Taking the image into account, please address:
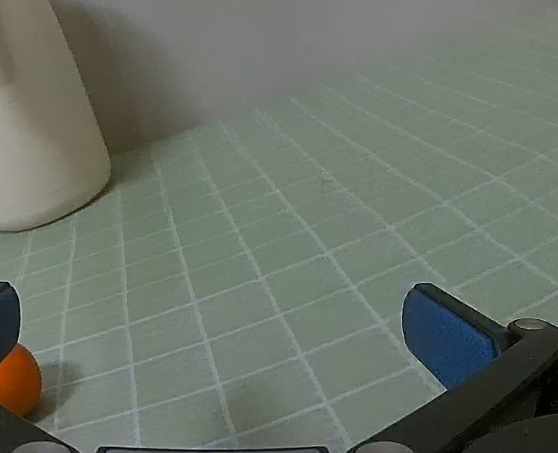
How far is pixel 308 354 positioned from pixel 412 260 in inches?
2.97

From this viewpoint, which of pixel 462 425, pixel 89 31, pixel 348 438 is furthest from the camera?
pixel 89 31

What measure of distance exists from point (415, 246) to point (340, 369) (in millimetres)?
90

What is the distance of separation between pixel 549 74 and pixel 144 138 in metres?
0.39

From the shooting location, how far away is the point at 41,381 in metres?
0.24

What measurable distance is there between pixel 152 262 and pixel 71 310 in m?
0.06

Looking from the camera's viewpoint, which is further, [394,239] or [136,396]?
[394,239]

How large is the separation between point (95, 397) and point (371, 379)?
120mm

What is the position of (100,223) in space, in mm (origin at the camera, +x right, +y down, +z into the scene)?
(-131, -1, 420)

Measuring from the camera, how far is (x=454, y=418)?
7.0 centimetres

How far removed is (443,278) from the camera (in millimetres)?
263

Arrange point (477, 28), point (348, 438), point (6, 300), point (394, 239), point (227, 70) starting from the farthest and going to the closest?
1. point (477, 28)
2. point (227, 70)
3. point (394, 239)
4. point (348, 438)
5. point (6, 300)

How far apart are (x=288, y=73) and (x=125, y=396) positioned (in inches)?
16.82

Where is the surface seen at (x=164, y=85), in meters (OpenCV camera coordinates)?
(-0.114, -0.140, 0.567)

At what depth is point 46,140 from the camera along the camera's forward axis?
1.376 feet

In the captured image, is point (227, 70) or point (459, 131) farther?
point (227, 70)

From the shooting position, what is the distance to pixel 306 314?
26.8 cm

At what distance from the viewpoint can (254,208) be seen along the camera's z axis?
1.239 feet

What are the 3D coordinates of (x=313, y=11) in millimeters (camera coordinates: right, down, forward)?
(38, -219, 575)

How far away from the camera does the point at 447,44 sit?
615 mm

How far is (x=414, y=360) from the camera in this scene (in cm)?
22.2

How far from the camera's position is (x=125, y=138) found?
578 millimetres

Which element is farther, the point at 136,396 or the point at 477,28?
the point at 477,28
